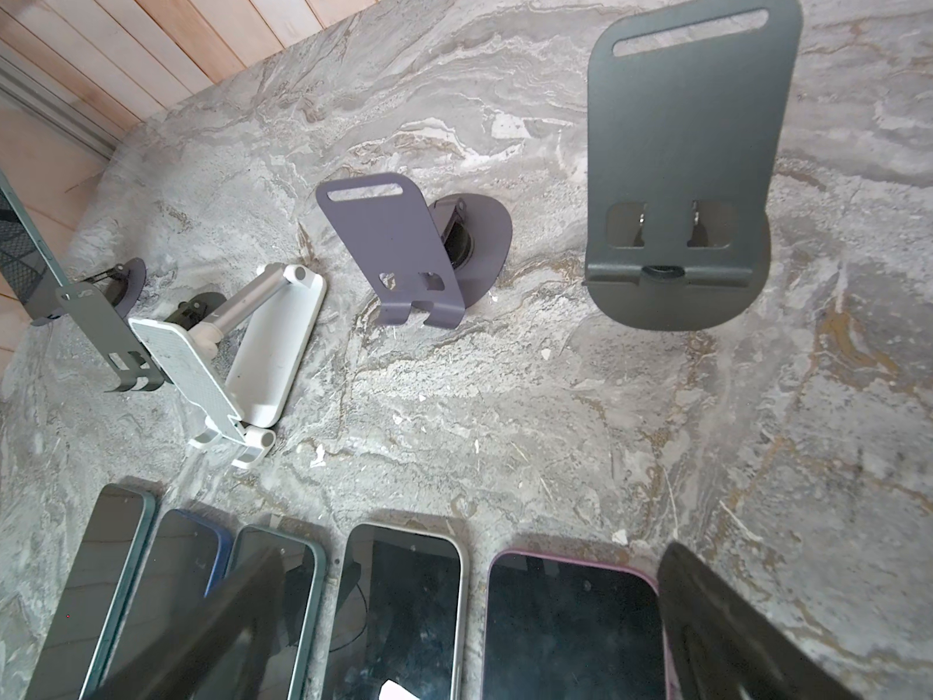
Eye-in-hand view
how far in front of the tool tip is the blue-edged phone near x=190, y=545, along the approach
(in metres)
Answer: 0.115 metres.
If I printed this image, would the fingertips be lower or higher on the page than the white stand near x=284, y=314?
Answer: Lower.
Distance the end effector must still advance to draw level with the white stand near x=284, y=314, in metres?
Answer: 0.212 metres.
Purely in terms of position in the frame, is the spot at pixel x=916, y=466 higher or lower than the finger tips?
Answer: Higher.
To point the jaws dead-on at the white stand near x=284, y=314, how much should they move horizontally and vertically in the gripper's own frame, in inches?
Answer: Left by 5.3 inches / down by 1.1 inches.
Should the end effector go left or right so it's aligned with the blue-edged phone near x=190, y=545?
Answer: Left.
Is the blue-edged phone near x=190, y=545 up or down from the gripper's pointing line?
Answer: Down.
